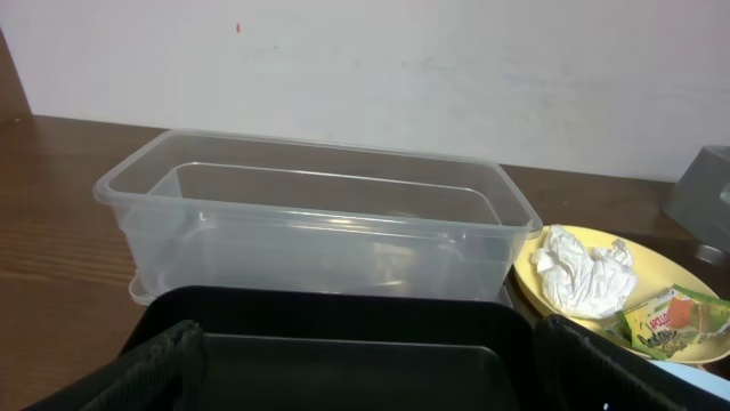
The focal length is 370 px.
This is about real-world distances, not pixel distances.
The spot at <651, 279> and the spot at <329, 151> are 14 in apart.
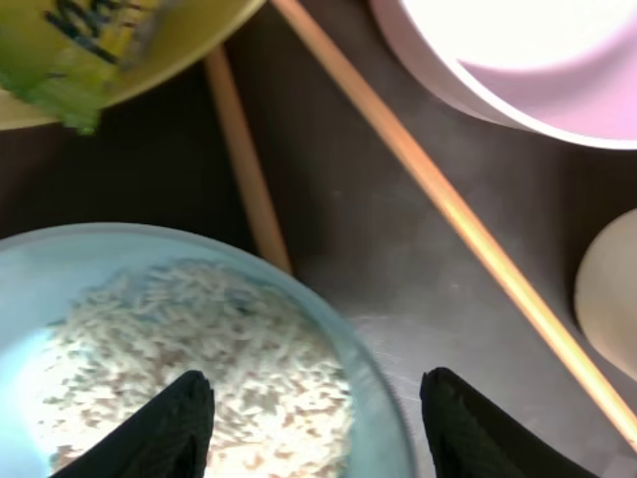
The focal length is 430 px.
The spot at <612, 356> and the spot at <190, 389> are 5 in apart.
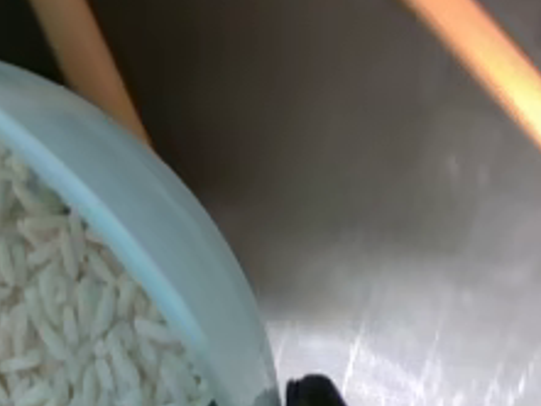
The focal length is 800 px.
The spot at <89, 253> and the spot at <361, 350> are 2 in apart.
